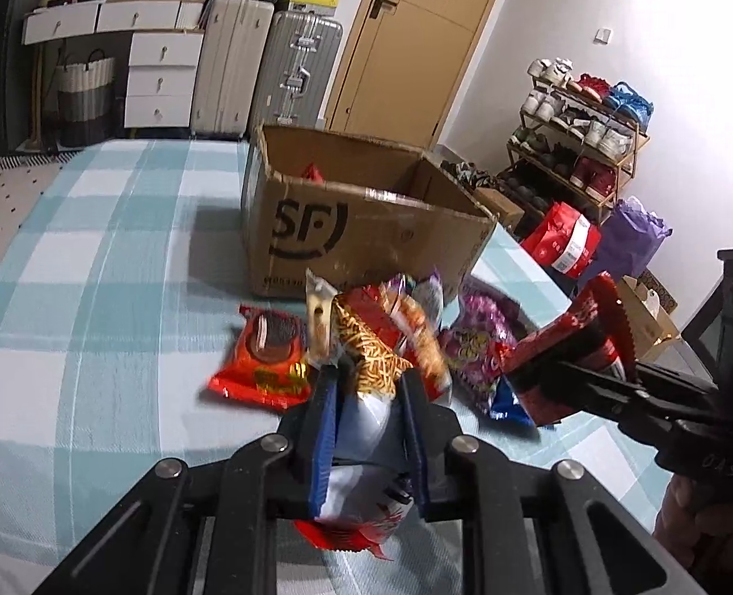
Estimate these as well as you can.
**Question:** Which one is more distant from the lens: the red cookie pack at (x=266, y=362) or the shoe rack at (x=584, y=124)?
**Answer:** shoe rack

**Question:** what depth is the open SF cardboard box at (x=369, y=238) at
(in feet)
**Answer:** 1.1

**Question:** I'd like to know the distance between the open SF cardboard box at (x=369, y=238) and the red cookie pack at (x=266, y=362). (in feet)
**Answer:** 0.5

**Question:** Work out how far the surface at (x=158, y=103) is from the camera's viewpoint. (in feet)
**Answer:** 4.8

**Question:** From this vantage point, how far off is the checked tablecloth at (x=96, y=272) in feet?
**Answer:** 0.9

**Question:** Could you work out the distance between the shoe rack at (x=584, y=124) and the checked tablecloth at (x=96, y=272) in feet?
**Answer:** 7.3

